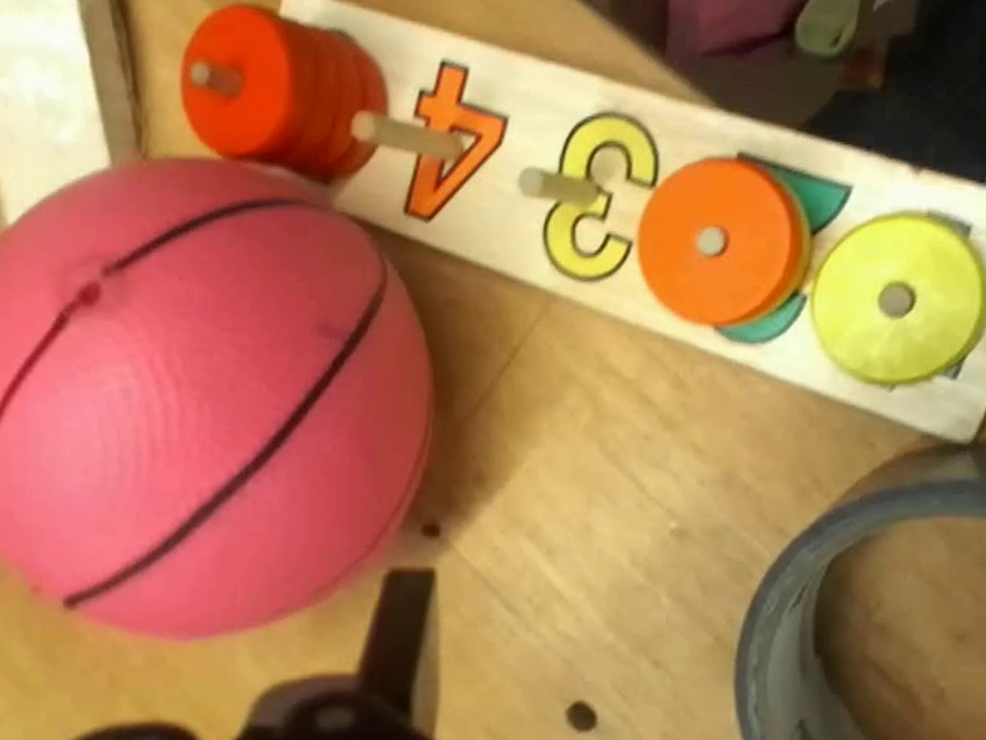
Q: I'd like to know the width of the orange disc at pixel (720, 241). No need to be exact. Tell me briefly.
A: Best guess: 4 centimetres.
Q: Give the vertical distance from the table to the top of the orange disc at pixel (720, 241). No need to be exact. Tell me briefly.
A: Its top is 3 centimetres up.
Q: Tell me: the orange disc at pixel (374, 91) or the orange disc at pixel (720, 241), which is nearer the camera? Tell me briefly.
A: Should be the orange disc at pixel (720, 241).
